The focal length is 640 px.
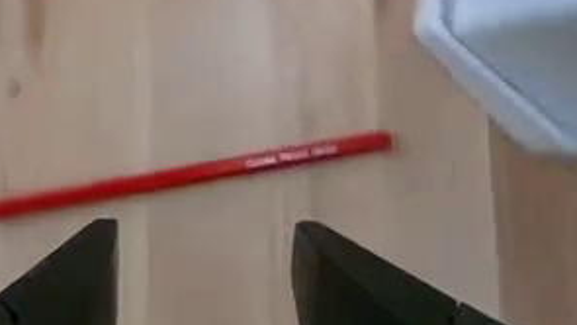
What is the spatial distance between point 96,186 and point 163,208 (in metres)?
0.027

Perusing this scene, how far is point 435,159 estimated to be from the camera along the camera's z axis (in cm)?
26.6

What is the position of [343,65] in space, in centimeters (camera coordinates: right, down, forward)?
(2.1, -3.9, 26.4)

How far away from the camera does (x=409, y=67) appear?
269 mm

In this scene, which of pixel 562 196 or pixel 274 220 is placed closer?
pixel 274 220

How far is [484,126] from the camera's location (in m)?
0.272

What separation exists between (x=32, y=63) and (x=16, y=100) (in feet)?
0.054

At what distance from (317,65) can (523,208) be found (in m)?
0.097

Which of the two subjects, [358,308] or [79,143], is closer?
[358,308]

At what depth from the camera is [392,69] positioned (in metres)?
0.267

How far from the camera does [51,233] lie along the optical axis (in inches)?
9.11

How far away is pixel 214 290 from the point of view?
24.1 cm

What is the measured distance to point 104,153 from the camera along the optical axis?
240 mm

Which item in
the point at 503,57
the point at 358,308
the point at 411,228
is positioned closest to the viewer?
the point at 358,308

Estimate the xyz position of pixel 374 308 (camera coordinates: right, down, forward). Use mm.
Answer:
(10, 17, 80)

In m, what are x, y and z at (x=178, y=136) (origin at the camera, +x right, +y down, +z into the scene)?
(-0.043, -0.010, 0.246)

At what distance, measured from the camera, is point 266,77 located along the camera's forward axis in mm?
257

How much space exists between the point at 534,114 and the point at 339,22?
0.080m

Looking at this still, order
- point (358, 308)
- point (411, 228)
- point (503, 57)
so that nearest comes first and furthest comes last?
1. point (358, 308)
2. point (503, 57)
3. point (411, 228)

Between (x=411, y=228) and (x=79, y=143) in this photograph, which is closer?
(x=79, y=143)

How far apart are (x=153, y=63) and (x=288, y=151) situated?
64mm

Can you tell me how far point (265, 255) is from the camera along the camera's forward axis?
0.811 ft

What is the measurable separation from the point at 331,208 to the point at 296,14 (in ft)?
0.261
